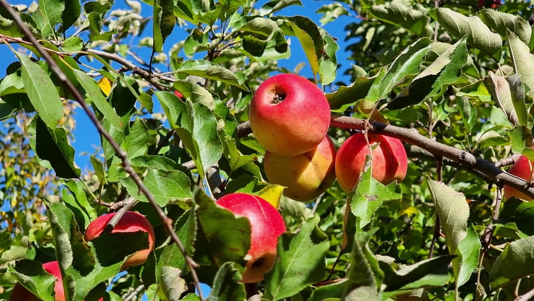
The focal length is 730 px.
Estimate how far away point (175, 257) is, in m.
0.577
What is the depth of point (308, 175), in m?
0.762
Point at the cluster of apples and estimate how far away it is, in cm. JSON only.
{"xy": [310, 142], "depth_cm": 72.2}
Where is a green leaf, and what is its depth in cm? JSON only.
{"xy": [457, 230], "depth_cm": 61.0}
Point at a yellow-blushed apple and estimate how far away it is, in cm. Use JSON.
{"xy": [258, 232], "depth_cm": 59.7}
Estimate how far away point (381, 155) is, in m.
0.753
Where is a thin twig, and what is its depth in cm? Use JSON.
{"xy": [437, 222], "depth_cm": 73.2}
